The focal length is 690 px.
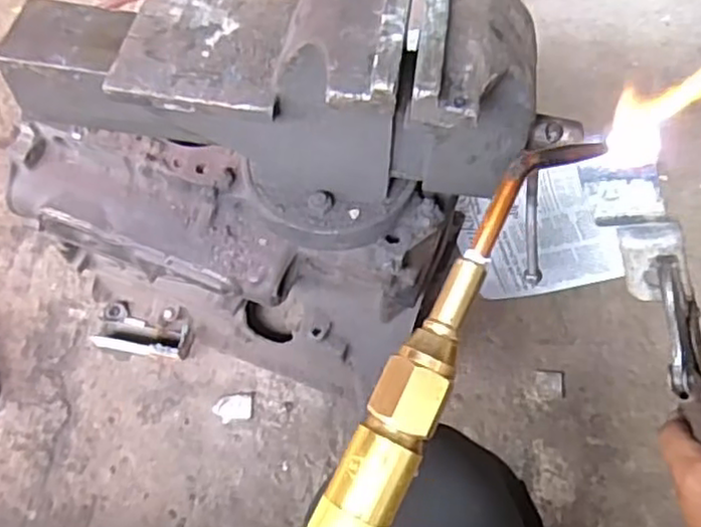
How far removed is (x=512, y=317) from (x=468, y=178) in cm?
44.2

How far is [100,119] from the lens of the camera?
23.30 inches

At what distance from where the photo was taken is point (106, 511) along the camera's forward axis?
0.86 metres

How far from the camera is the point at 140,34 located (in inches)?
21.58

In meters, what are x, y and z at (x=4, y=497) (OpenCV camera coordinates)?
(-0.405, 0.274, 0.864)

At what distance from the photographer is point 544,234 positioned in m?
0.98

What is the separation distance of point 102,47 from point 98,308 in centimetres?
48.5

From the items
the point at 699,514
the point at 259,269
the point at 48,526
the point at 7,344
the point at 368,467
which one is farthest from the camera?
the point at 7,344

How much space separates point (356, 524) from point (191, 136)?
0.41 metres

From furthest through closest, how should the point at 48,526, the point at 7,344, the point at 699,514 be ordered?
the point at 7,344, the point at 48,526, the point at 699,514

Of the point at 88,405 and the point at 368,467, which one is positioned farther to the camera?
the point at 88,405

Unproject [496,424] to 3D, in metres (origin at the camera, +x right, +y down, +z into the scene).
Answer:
(0.189, 0.207, 0.888)

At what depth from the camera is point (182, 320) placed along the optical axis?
923 mm

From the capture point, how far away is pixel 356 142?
566 mm

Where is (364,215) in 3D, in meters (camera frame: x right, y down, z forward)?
(0.013, -0.044, 0.627)

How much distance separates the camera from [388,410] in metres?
0.26

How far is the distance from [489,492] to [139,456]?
0.59 metres

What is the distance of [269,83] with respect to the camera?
1.709 ft

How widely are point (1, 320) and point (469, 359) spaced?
0.63 m

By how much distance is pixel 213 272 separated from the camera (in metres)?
0.69

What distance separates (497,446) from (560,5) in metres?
0.88

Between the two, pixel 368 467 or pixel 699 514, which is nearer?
pixel 368 467
